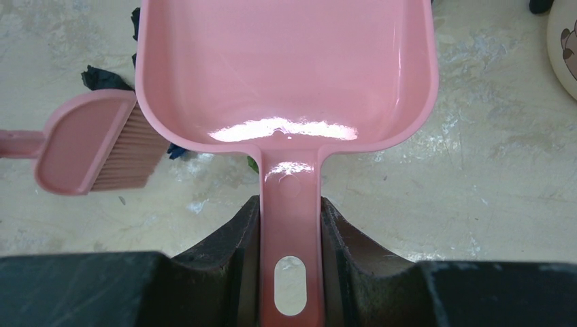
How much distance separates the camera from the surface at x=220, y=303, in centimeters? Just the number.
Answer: 6.3
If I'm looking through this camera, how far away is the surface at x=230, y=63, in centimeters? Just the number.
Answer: 15.4
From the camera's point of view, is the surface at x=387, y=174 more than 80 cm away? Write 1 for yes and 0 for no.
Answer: 0
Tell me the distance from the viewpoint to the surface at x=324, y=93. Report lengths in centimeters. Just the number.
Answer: 15.3
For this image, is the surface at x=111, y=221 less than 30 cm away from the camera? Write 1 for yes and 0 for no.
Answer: 0
